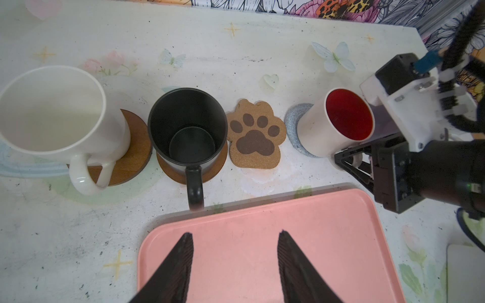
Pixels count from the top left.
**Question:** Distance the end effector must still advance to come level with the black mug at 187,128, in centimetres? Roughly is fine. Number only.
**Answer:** 18

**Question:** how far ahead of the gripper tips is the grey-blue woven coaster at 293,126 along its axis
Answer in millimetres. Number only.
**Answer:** 237

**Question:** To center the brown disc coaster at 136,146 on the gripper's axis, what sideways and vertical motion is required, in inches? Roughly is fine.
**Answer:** left by 6, then down by 1

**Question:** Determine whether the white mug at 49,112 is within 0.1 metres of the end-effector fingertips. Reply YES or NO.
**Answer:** NO

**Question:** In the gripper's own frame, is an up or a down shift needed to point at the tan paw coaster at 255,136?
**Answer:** down

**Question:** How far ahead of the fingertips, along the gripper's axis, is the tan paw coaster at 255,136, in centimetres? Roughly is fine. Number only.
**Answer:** 21

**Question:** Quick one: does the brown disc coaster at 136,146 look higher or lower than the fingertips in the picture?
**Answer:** higher

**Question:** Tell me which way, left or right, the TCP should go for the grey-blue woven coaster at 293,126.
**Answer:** right

